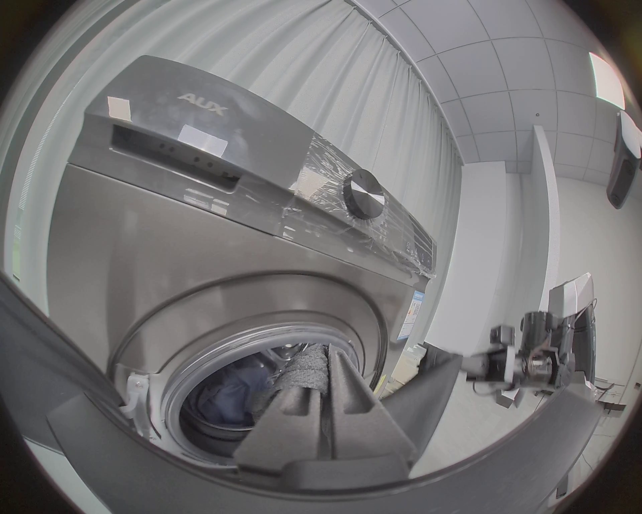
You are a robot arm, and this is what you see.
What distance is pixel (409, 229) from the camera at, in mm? 287 millimeters
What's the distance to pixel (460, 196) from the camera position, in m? 2.127 meters
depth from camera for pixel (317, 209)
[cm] 17.0 centimeters
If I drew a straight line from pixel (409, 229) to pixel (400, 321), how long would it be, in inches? 7.4 inches
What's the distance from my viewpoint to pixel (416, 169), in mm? 1232 millimeters
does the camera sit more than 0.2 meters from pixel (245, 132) no
